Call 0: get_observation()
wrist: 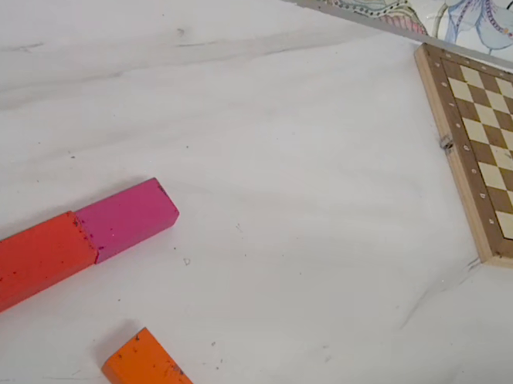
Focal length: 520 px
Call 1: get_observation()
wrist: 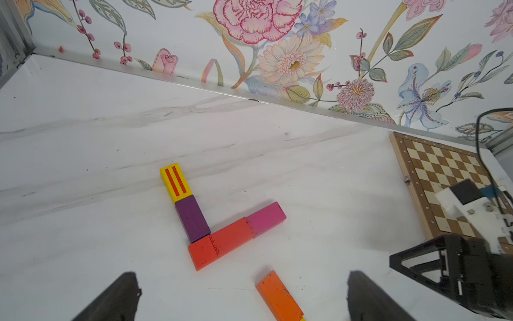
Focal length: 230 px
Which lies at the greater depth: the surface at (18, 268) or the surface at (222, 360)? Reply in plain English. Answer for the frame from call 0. I'd go with the surface at (222, 360).
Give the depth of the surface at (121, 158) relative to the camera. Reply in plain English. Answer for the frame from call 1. It's 14.0 inches away.
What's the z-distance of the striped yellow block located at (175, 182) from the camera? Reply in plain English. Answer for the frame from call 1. I'd estimate 13.6 inches.
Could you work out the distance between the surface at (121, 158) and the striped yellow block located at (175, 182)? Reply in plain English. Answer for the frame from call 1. 3.8 inches
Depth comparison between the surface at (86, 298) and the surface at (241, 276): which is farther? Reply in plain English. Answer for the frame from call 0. The surface at (241, 276) is deeper.
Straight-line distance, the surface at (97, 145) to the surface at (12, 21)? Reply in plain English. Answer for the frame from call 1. The distance is about 11.3 inches.
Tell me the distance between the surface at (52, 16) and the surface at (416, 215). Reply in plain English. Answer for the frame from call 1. Straight line: 30.4 inches.
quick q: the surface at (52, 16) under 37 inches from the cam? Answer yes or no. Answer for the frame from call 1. Yes.
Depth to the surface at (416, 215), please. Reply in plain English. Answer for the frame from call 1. That's 18.3 inches.
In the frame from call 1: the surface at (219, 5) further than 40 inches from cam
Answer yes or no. No.
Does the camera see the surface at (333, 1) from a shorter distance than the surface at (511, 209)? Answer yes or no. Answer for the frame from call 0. No.
